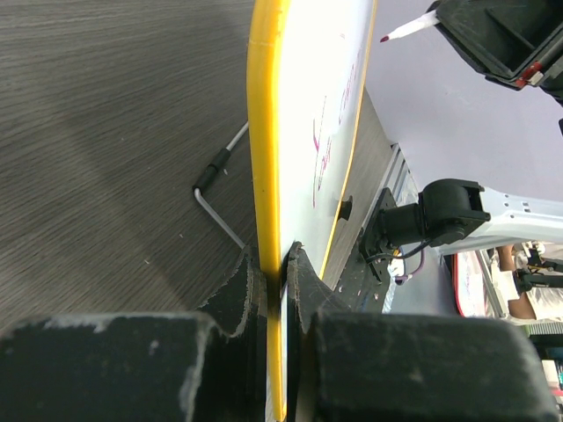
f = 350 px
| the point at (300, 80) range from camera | 10.2 cm. |
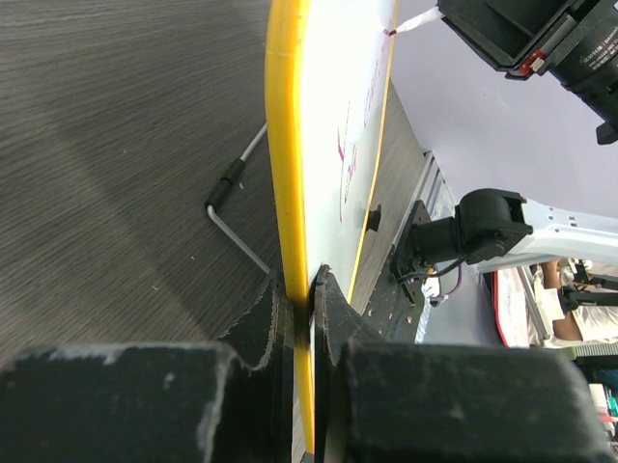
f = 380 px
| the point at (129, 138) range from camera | 23.5 cm. |
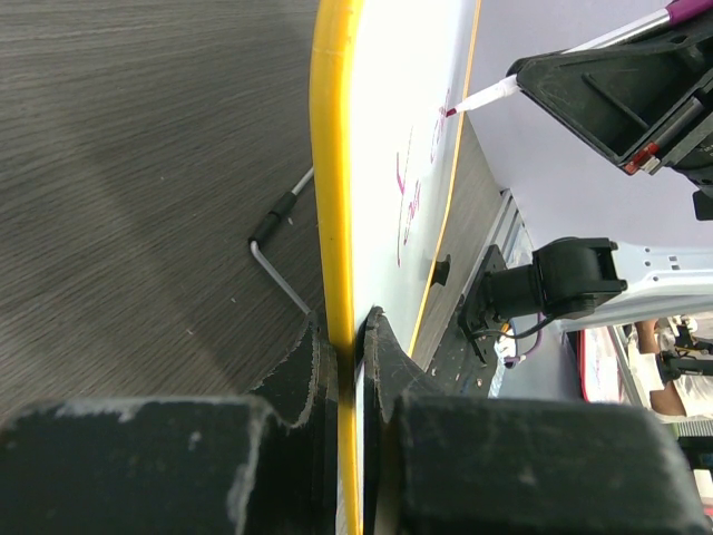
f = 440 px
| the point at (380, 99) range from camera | 10.0 cm. |
